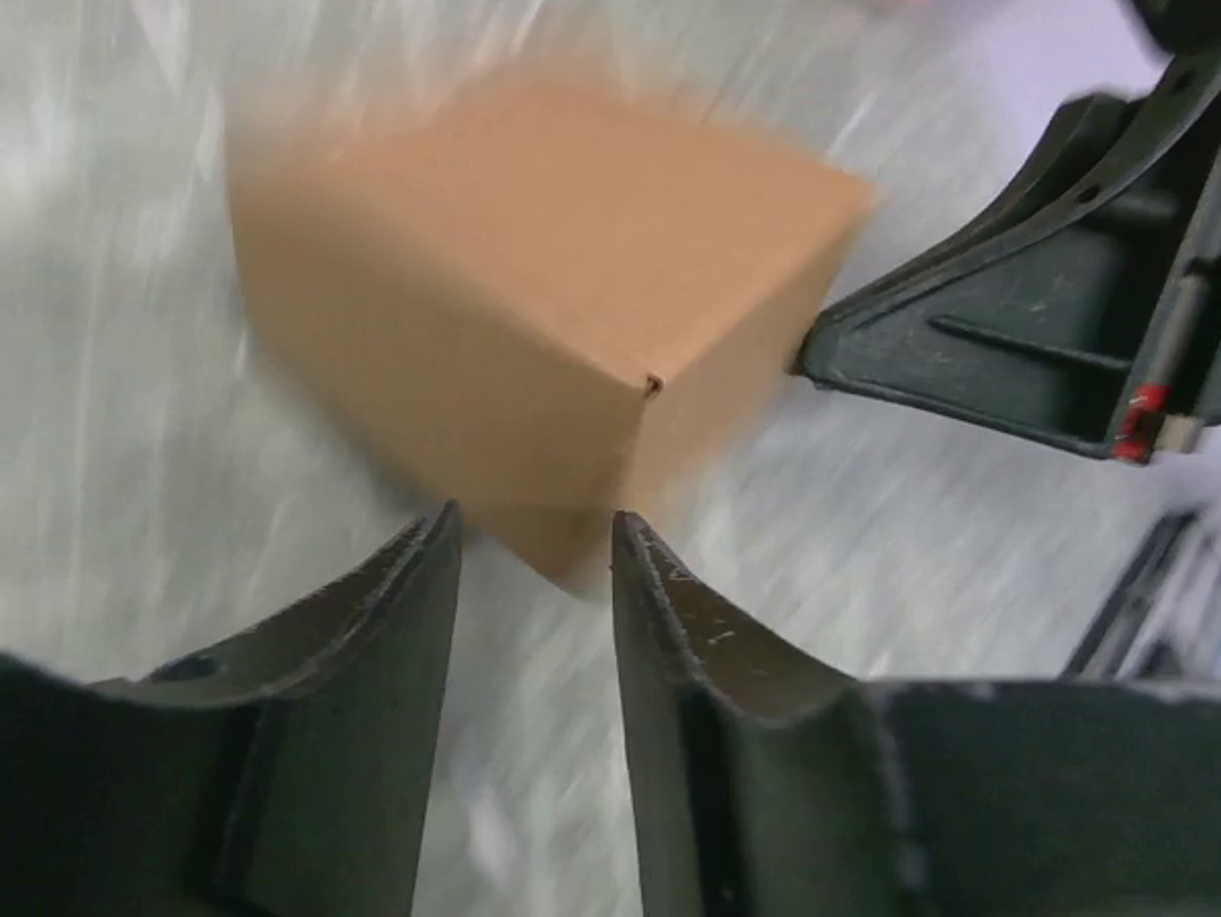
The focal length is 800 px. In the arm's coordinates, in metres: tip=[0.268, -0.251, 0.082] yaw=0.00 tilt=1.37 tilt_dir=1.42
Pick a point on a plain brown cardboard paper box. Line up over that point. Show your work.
Plain brown cardboard paper box: pixel (552, 284)
Where the gripper would land: (371, 596)
Gap right in the picture ≈ -0.013 m (measured parallel to the ground, though from here the point appears right of the landing spot)
Gap up in the picture ≈ 0.036 m
Picture right, in the arm's axes = (cos(yaw), sin(yaw)) = (cos(0.00), sin(0.00)) = (1.000, 0.000)
Picture up, in the arm's axes = (-sin(yaw), cos(yaw)) = (0.000, 1.000)
Move = gap right × picture right + gap up × picture up = -0.013 × (1.000, 0.000) + 0.036 × (0.000, 1.000) = (-0.013, 0.036) m
Goal = tip + move = (0.268, -0.251) + (-0.013, 0.036) = (0.255, -0.215) m
Length of the move = √((-0.013)² + 0.036²) = 0.038 m
Already lined up (within 0.02 m)? 0.038 ≥ 0.02, so no
